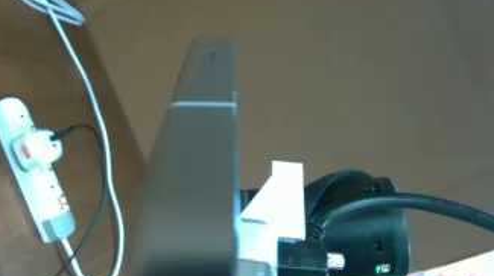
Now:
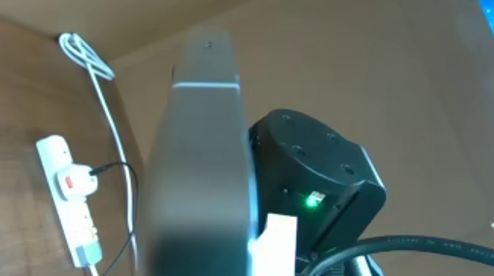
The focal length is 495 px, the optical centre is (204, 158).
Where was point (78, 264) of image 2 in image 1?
[47, 239]
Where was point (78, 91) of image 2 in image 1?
[39, 42]
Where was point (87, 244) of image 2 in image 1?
[55, 217]
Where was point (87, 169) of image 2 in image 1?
[47, 134]
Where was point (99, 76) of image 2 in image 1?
[65, 22]
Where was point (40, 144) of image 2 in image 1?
out of view
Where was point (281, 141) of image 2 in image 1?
moved
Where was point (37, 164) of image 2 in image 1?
out of view
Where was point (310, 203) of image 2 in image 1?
hidden
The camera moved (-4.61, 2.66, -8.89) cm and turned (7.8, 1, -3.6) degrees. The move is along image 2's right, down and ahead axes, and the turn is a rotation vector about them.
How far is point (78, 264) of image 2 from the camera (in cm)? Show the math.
Same point in image 1: (47, 239)
Lens distortion: small
With the camera's turn undone = (47, 239) rotated by (-7.8, -1, 3.6) degrees = (25, 300)
Shift in x = 25 - 78 = -53 px
Pixels from centre = 25 - 204 = -179 px
Depth = (focal length * move right - pixels from centre * move ahead) / shift = (495 * (-4.61) - (-179) * (-8.89)) / (-53) = (-2281.95 - 1591.31) / (-53) = -3873.26 / (-53) = 73.1 cm
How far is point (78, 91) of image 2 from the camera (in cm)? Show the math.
Same point in image 1: (39, 42)
Lens distortion: small
With the camera's turn undone = (39, 42) rotated by (-7.8, -1, 3.6) degrees = (39, 101)
Shift in x = 39 - 78 = -39 px
Pixels from centre = 39 - 204 = -165 px
Depth = (focal length * move right - pixels from centre * move ahead) / shift = (495 * (-4.61) - (-165) * (-8.89)) / (-39) = (-2281.95 - 1466.85) / (-39) = -3748.8 / (-39) = 96.1 cm
